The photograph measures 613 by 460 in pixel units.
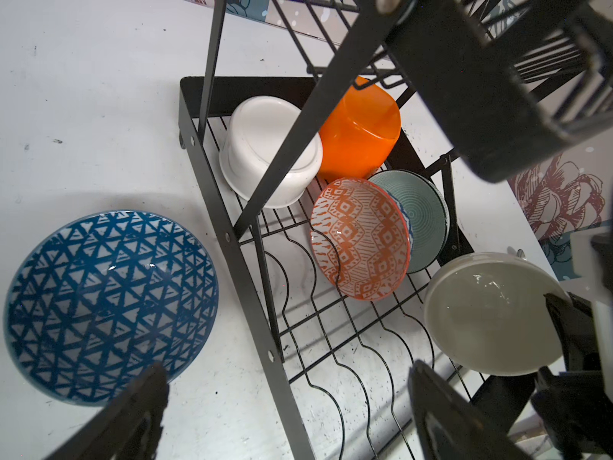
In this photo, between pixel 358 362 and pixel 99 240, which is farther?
pixel 358 362

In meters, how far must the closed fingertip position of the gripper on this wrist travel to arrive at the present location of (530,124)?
0.098

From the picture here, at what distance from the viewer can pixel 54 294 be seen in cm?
16.2

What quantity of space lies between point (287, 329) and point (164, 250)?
141 mm

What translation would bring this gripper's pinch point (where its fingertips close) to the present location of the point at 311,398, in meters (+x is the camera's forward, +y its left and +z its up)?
(0.163, -0.012, -0.106)

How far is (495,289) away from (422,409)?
233 millimetres

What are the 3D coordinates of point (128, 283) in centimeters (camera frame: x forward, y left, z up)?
(20.4, 14.8, -4.1)

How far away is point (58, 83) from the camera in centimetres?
25.1

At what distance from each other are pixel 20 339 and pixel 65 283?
0.153 ft

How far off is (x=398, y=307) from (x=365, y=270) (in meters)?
0.091

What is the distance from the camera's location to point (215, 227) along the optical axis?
26.6cm

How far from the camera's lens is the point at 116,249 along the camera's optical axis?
0.196 meters

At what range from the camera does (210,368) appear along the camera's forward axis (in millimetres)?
229

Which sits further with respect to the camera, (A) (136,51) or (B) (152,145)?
(A) (136,51)

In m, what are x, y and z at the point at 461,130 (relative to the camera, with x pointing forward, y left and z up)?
(0.070, -0.040, 0.024)

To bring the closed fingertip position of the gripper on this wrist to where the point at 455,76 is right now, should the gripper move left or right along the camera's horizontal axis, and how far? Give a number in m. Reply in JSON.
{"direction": "right", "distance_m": 0.046}

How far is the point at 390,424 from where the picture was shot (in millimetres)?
285

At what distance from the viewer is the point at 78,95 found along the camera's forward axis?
256mm

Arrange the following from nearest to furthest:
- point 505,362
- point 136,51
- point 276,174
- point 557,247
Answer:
point 276,174 → point 505,362 → point 136,51 → point 557,247

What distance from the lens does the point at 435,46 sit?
68 millimetres

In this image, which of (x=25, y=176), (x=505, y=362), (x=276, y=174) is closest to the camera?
(x=276, y=174)

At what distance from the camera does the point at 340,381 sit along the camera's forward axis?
27.7 centimetres

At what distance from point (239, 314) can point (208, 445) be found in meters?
0.099

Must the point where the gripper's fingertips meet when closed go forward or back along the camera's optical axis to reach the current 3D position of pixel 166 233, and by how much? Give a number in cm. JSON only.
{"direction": "forward", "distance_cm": 10.7}

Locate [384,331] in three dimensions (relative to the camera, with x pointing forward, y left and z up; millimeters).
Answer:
(322, -93, -114)

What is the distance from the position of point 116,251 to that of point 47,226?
0.077 metres
